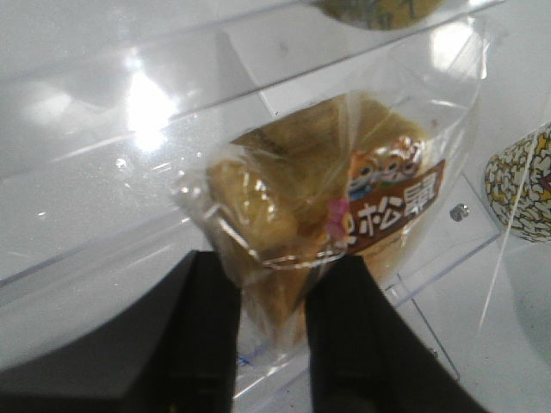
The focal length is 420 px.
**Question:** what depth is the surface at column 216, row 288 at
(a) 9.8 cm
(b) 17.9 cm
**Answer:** a

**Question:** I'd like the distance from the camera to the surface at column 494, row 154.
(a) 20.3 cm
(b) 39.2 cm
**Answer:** b

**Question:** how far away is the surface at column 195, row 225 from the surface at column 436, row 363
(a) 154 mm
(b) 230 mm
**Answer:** b

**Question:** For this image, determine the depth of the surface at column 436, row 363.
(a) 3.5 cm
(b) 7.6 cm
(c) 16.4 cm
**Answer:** b

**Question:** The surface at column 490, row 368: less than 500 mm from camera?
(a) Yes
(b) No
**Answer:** a

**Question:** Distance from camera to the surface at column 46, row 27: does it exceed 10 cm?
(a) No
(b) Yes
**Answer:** b

